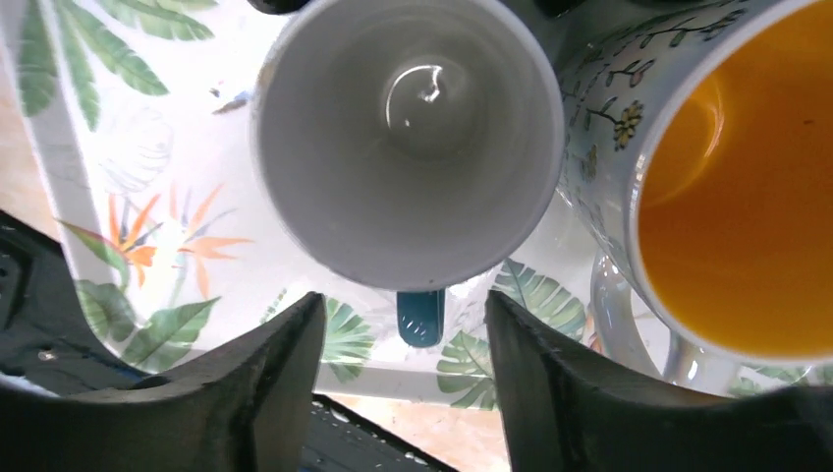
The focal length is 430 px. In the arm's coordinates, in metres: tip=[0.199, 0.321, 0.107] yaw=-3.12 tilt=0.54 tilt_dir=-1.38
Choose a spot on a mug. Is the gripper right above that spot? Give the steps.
Mug: at (409, 112)
Where the gripper would land: (405, 297)
Gap right in the picture ≈ -0.007 m
Gap up in the picture ≈ 0.059 m
Picture right, in the arm's axes = (cos(yaw), sin(yaw)) = (cos(-3.12), sin(-3.12)) = (-1.000, -0.022)
Picture up, in the arm's axes = (-sin(yaw), cos(yaw)) = (0.022, -1.000)
Move = gap right × picture right + gap up × picture up = -0.007 × (-1.000, -0.022) + 0.059 × (0.022, -1.000) = (0.008, -0.059) m
Goal = tip + move = (0.199, 0.321) + (0.008, -0.059) = (0.207, 0.262) m
Length of the move = √(0.008² + (-0.059)²) = 0.060 m
Lined up (within 0.02 m)? 0.060 ≥ 0.02, so no
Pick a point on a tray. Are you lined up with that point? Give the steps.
Tray: at (131, 73)
Where the gripper would land: (405, 297)
Gap right in the picture ≈ -0.151 m
Gap up in the picture ≈ 0.077 m
Picture right, in the arm's axes = (cos(yaw), sin(yaw)) = (cos(-3.12), sin(-3.12)) = (-1.000, -0.022)
Picture up, in the arm's axes = (-sin(yaw), cos(yaw)) = (0.022, -1.000)
Move = gap right × picture right + gap up × picture up = -0.151 × (-1.000, -0.022) + 0.077 × (0.022, -1.000) = (0.153, -0.074) m
Goal = tip + move = (0.199, 0.321) + (0.153, -0.074) = (0.352, 0.247) m
Length of the move = √(0.153² + (-0.074)²) = 0.170 m
Lined up (within 0.02 m)? 0.170 ≥ 0.02, so no
